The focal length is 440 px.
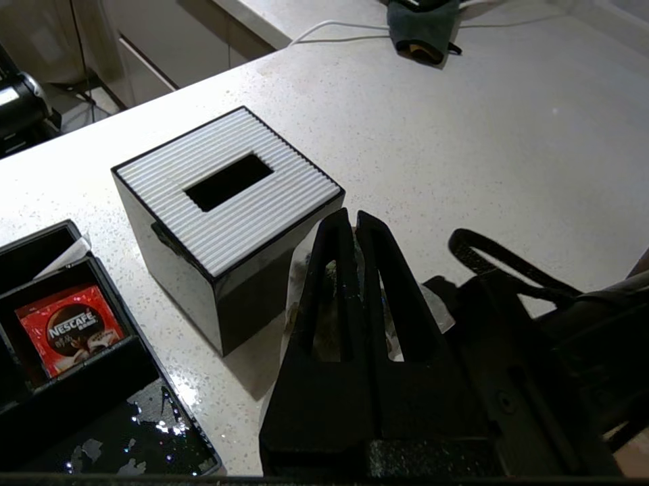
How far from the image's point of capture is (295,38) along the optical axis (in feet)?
2.446

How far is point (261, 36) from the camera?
816mm

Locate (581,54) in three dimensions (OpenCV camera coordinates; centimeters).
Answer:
(48.1, -35.4, 83.1)

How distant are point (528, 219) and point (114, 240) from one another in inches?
19.88

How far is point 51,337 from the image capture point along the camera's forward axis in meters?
0.358

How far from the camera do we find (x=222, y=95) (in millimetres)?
626

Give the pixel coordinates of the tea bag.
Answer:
[296,306]

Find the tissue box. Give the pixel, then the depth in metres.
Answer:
(226,182), 0.362 metres

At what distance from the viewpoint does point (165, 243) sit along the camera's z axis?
1.095 feet

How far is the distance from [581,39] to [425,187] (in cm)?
56.1

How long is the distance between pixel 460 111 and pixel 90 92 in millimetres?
1553

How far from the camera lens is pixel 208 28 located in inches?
41.73

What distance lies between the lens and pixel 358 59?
2.380ft

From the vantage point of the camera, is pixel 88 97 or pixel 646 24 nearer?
pixel 646 24

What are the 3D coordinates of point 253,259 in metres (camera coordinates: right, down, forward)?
(-0.052, 0.012, 0.317)

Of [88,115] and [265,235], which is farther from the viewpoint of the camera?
[88,115]

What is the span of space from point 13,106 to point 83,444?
1116 mm

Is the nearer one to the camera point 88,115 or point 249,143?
point 249,143

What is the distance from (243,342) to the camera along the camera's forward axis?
428 millimetres
